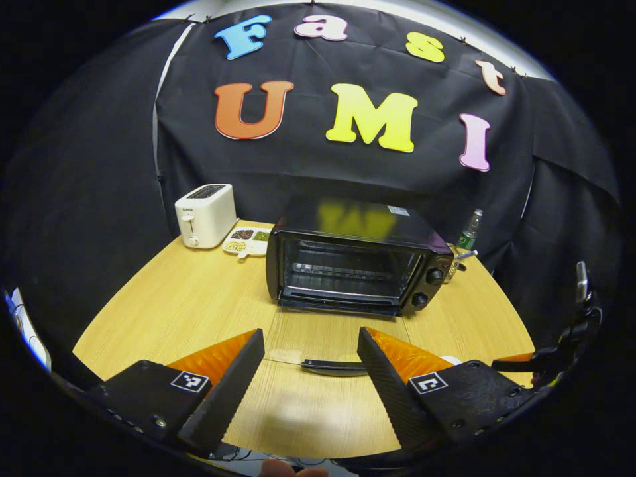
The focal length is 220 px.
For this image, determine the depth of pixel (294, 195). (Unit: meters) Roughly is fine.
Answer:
0.77 m.
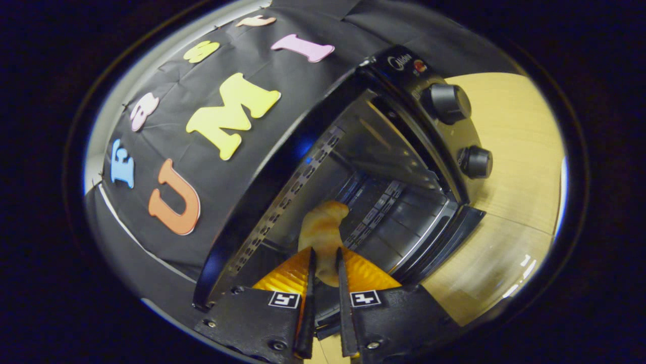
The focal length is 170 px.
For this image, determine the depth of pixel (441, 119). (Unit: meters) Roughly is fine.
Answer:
0.09 m.
